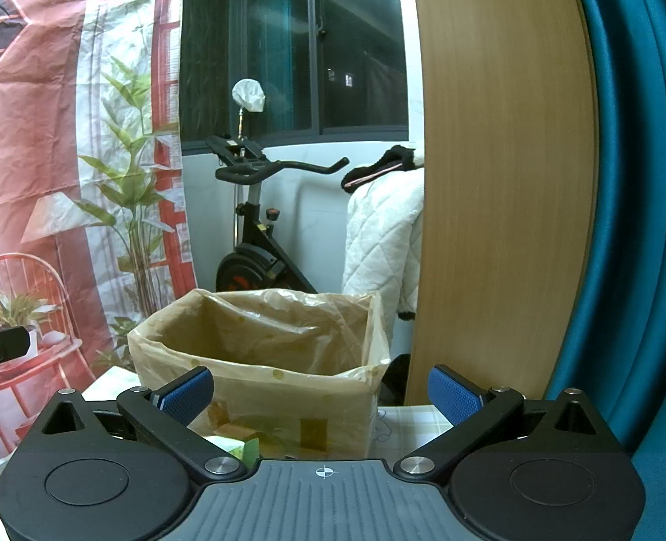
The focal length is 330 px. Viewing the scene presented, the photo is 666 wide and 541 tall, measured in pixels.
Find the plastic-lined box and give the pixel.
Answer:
(265,367)

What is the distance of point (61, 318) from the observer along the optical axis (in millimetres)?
778

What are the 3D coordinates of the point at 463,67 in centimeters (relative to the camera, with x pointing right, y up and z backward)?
(23.4, 36.4, -47.8)

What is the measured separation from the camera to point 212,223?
5.459ft

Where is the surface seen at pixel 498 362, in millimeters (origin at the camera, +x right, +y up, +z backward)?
(342, -185, -602)

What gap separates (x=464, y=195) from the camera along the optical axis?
1.827 feet

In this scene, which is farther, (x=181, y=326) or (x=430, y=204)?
(x=430, y=204)

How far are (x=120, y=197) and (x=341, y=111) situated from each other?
1077 millimetres

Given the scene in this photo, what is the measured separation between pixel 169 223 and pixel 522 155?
1.105 metres

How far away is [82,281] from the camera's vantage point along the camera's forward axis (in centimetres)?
83.7

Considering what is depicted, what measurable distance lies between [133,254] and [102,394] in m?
0.582

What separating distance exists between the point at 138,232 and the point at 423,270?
927 millimetres

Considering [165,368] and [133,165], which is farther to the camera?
[133,165]

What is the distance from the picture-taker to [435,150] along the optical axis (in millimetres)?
561

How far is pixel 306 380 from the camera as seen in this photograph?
29.3 cm

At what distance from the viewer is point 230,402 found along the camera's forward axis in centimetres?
31.9

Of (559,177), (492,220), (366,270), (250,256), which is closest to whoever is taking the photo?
(559,177)

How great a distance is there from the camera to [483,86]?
18.60 inches
